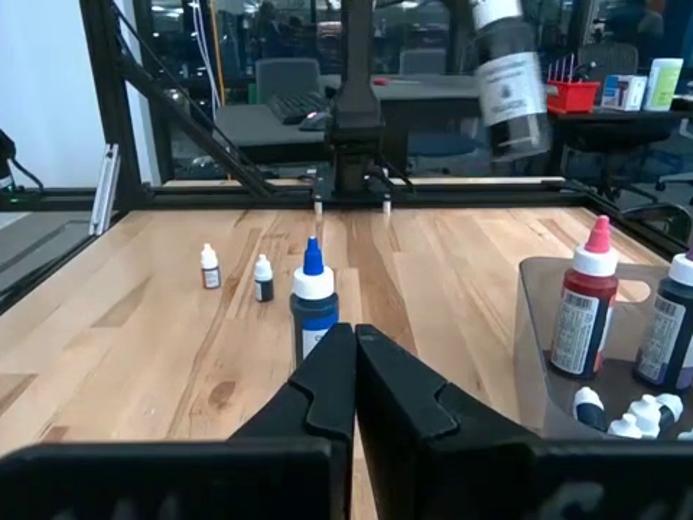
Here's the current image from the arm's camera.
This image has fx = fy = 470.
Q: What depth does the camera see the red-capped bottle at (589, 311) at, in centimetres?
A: About 34.5 cm
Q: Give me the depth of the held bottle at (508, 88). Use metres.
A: About 0.292 m
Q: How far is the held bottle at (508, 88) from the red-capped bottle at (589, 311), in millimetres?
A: About 167 mm
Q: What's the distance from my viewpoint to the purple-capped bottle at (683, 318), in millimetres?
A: About 328 mm
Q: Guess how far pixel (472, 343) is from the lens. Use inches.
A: About 16.4 in
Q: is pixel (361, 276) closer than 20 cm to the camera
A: No
